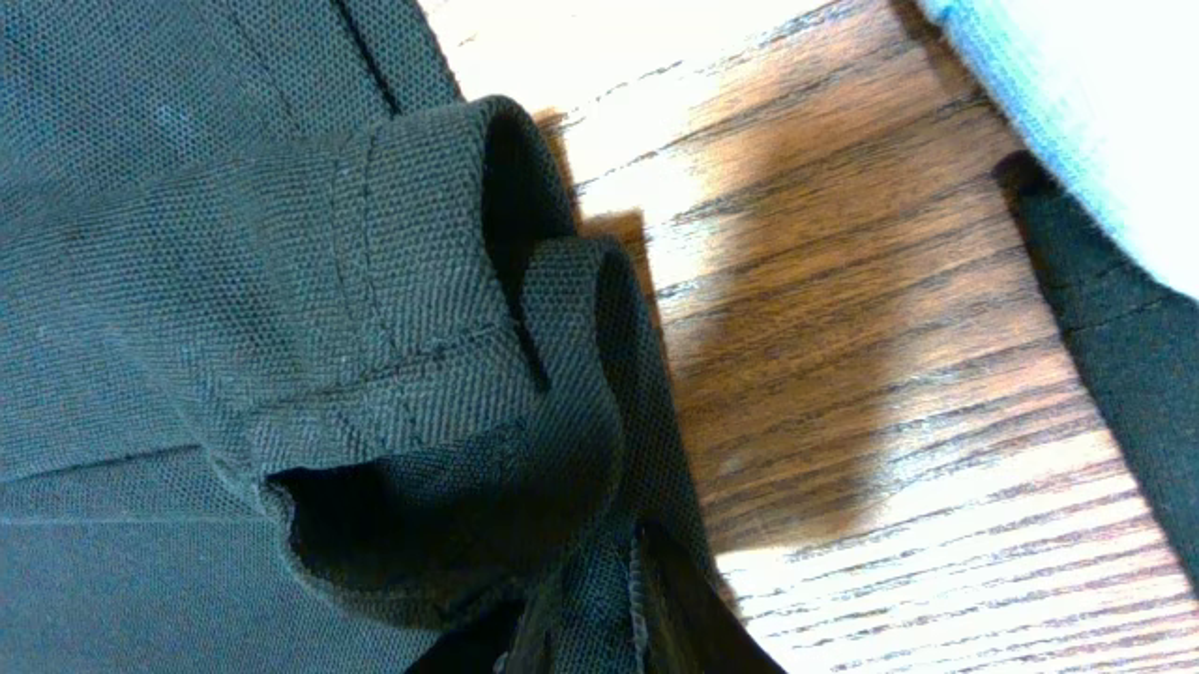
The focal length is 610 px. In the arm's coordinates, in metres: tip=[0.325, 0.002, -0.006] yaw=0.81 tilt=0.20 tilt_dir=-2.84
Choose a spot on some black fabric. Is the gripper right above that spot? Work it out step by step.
Black fabric: pixel (1126, 319)
Going straight down, the gripper lands at: (592, 557)
Error right in the image ≈ 0.064 m
Error up in the image ≈ 0.043 m
Image right, in the arm's axes = (cos(yaw), sin(yaw)) = (cos(0.81), sin(0.81)) = (0.689, 0.724)
Image up, in the arm's axes = (-sin(yaw), cos(yaw)) = (-0.724, 0.689)
Move = error right × image right + error up × image up = 0.064 × (0.689, 0.724) + 0.043 × (-0.724, 0.689) = (0.013, 0.076) m
New position = tip + move = (0.325, 0.002) + (0.013, 0.076) = (0.338, 0.078) m
Distance to move = √(0.013² + 0.076²) = 0.077 m
Lined up (within 0.02 m)? 0.077 ≥ 0.02, so no
